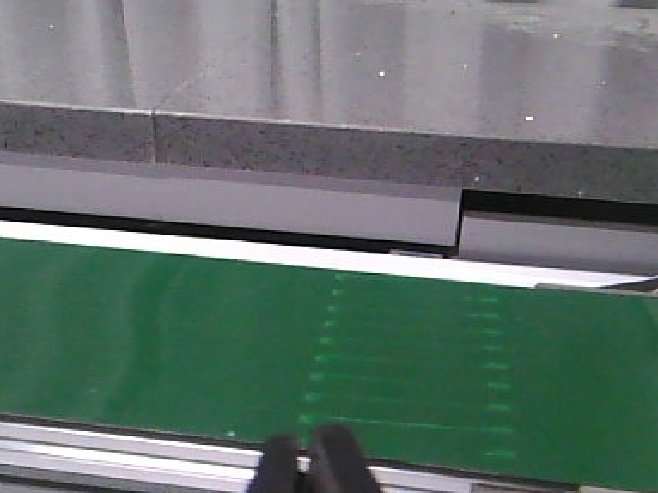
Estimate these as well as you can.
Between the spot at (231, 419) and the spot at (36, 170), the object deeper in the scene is the spot at (36, 170).
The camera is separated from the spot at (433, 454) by 30.3 cm.
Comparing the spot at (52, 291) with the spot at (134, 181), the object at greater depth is the spot at (134, 181).
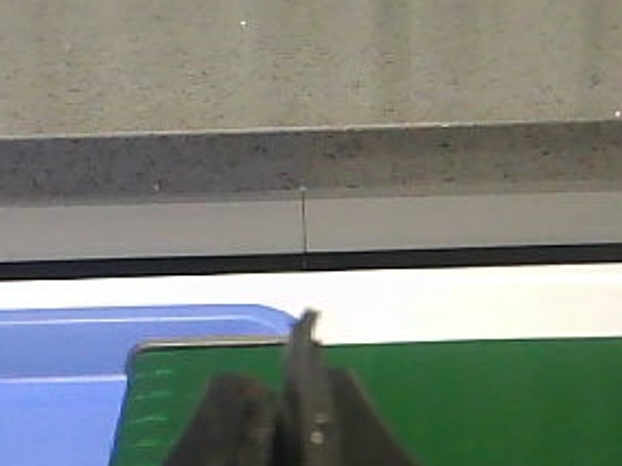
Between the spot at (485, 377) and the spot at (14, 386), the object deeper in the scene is the spot at (14, 386).
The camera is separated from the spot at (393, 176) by 61.9 cm.
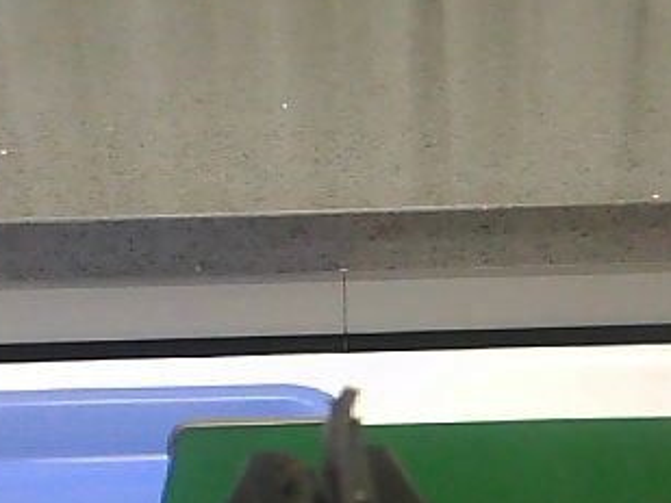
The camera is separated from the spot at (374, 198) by 62.3 cm.
